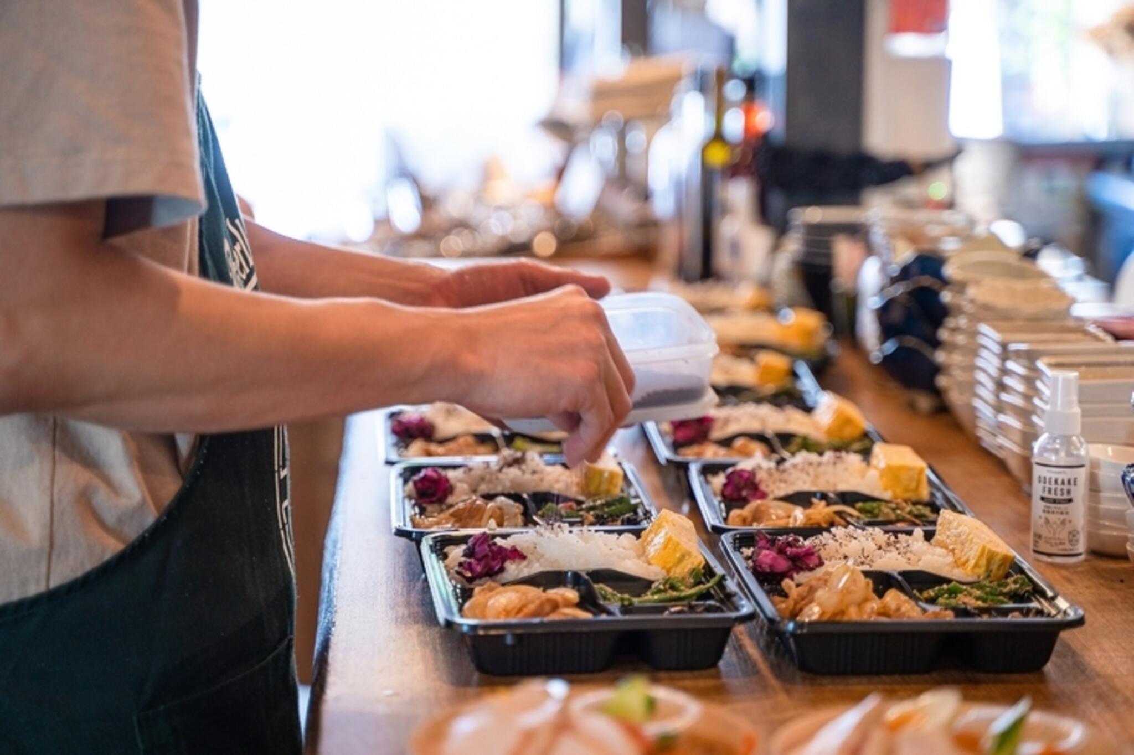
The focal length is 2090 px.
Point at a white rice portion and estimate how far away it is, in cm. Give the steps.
Location: (570, 553)
Edges: (447, 553), (665, 572)
Apparent span = √((665 − 447)² + (572 − 553)²) = 219 px
True span ≈ 15.7 cm
Distance = focal length × true span / apparent span = 2090 × 15.7 / 219 = 149.8 cm
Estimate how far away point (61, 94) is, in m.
1.190
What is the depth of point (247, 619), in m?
1.427
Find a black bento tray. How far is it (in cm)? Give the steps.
Location: (915, 637)
Edges: (759, 610), (1082, 624)
Apparent span = √((1082 − 759)² + (624 − 610)²) = 323 px
True span ≈ 21.5 cm
Distance = focal length × true span / apparent span = 2090 × 21.5 / 323 = 139.1 cm
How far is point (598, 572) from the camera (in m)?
1.485
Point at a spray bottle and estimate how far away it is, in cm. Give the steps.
Location: (1059, 476)
Edges: (1057, 562), (1064, 372)
Apparent span = √((1064 − 1057)² + (562 − 372)²) = 190 px
True span ≈ 14.4 cm
Distance = focal length × true span / apparent span = 2090 × 14.4 / 190 = 158.4 cm
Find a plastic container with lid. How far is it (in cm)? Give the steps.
Location: (656, 358)
Edges: (516, 431), (704, 322)
Apparent span = √((704 − 516)² + (431 − 322)²) = 217 px
True span ≈ 18.1 cm
Distance = focal length × true span / apparent span = 2090 × 18.1 / 217 = 174.3 cm
